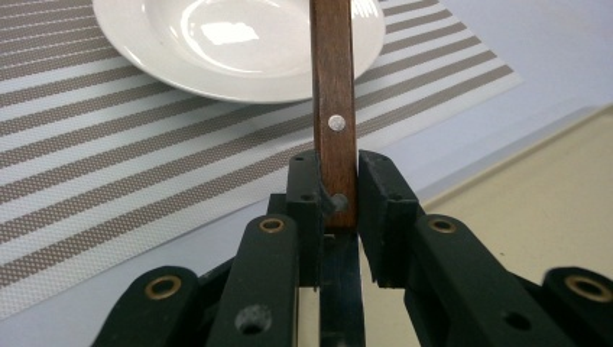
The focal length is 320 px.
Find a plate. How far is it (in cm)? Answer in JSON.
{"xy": [224, 48], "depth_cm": 24.5}
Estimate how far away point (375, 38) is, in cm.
24.1
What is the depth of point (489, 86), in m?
0.29
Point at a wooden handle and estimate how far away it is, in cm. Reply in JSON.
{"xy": [334, 41], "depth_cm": 10.9}
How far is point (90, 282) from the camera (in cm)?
15.6
